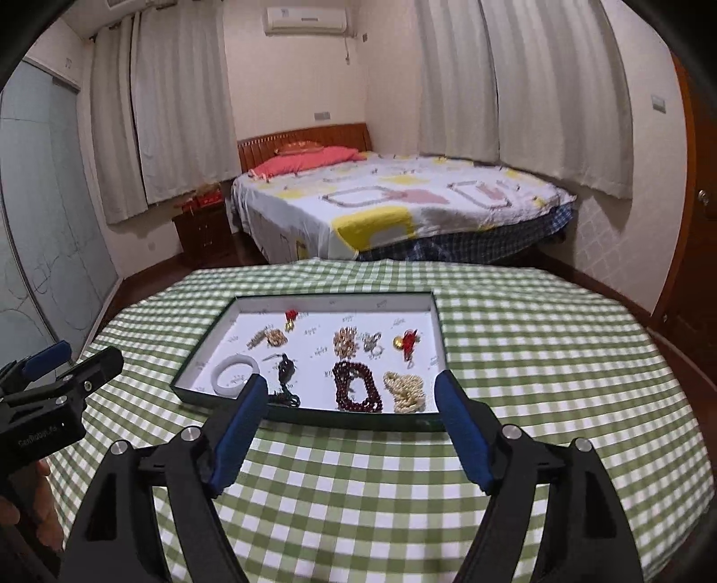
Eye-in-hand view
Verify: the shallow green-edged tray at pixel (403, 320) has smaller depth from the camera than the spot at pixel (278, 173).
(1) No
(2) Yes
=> 2
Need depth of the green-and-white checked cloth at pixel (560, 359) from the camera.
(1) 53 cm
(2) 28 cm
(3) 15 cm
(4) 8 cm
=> 2
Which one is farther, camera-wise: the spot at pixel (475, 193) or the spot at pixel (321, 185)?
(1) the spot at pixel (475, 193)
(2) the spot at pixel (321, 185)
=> 2
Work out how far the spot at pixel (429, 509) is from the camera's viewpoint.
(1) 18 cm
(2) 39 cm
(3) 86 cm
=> 1
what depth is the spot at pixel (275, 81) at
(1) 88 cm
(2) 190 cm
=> 2
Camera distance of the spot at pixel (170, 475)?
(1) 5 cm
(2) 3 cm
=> 1
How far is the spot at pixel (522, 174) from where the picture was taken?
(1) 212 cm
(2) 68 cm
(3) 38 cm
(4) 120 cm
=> 4
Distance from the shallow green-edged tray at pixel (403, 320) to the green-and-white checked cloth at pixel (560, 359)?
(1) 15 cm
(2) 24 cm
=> 2
